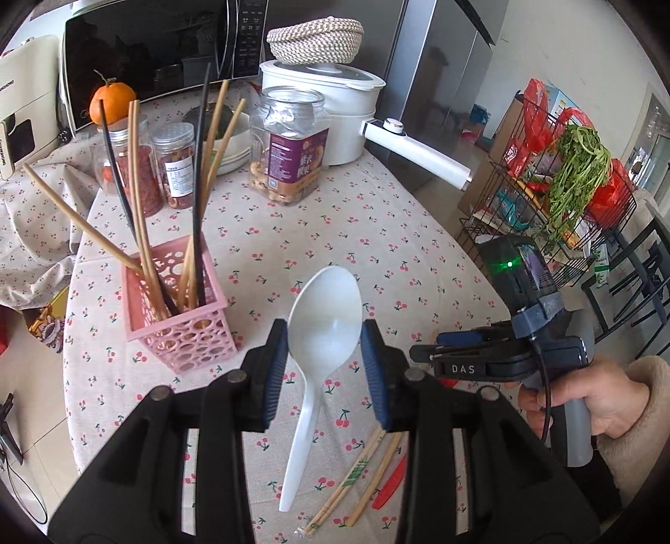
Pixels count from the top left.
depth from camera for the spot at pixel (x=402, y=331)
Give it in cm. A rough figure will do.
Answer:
28
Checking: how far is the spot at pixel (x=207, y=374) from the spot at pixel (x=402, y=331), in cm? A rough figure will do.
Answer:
21
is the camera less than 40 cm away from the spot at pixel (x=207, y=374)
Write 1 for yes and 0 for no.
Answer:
1
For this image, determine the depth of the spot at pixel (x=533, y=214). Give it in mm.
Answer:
395
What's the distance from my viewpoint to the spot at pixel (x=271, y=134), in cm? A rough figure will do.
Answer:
30
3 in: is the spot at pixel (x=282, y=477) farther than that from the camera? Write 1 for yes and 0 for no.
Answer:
1
